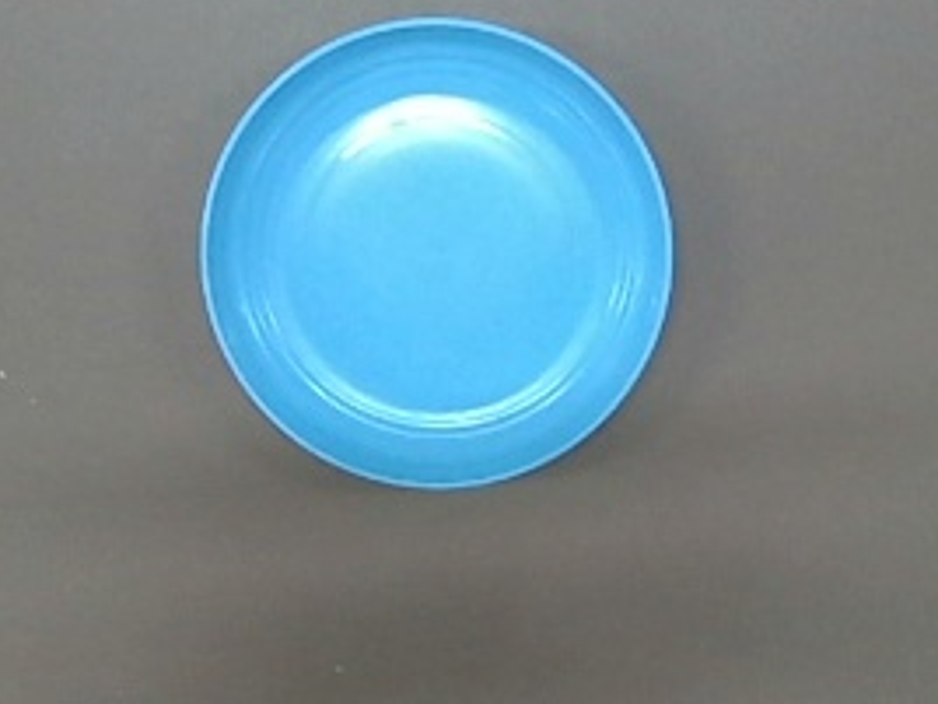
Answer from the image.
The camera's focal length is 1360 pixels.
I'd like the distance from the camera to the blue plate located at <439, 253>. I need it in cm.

Approx. 58.7 cm.

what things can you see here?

a blue plate on a grey surface

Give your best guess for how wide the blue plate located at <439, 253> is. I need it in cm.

Approx. 19.9 cm.

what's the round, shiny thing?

a plate

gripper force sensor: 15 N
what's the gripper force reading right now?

15 N

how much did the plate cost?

can't tell from the photo

